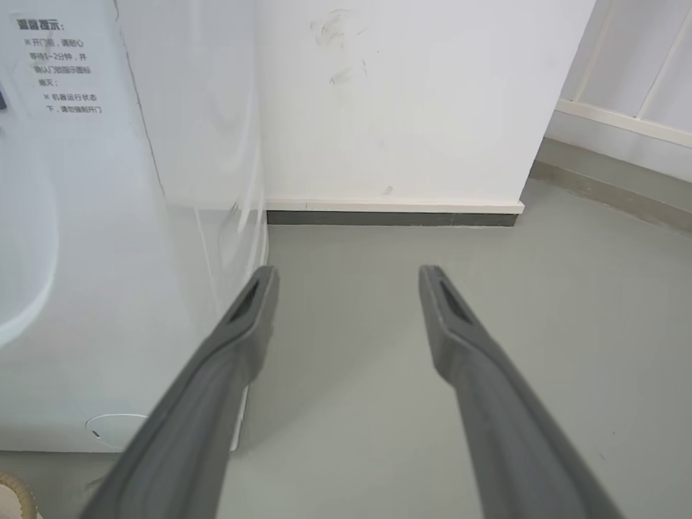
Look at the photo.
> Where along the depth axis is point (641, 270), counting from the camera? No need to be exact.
87 cm
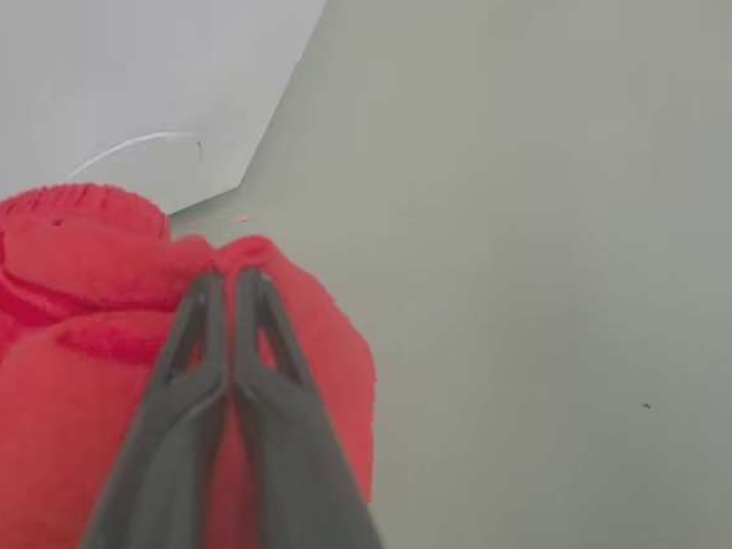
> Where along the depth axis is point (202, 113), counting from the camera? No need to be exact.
35 cm
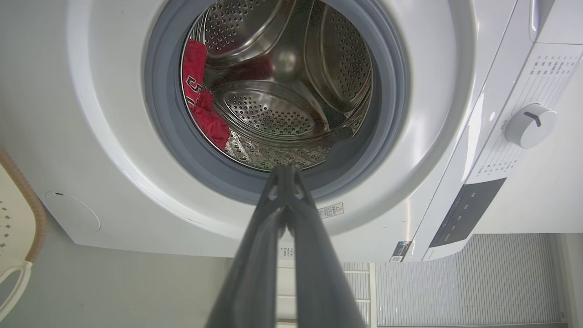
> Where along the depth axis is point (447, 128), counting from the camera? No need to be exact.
29 cm
